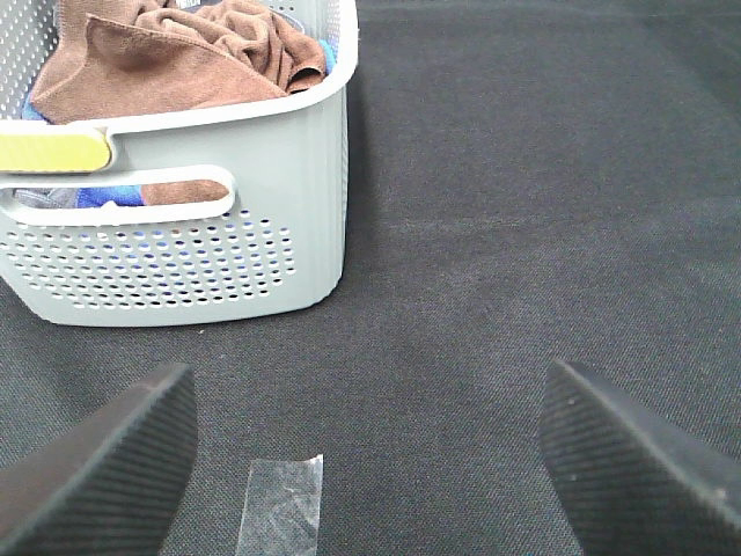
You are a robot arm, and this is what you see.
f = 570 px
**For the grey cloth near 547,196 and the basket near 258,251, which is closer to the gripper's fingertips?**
basket

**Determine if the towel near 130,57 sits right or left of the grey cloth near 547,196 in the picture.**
left

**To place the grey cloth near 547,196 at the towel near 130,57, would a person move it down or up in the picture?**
up

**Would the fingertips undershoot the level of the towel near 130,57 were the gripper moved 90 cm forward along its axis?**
Nope

